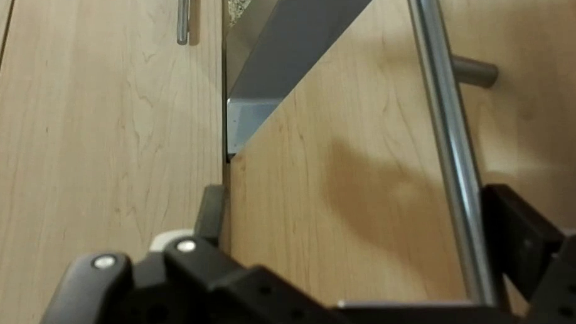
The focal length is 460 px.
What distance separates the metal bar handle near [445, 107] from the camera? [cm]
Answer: It's about 16.2 cm away.
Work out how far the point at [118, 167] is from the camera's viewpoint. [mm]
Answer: 480 mm, roughly.
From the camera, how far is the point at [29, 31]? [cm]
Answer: 53.5 cm, roughly.
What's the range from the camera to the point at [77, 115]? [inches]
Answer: Around 19.6 in.
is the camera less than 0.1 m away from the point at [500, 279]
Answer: no
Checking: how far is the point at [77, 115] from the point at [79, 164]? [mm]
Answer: Around 59 mm, point to point.
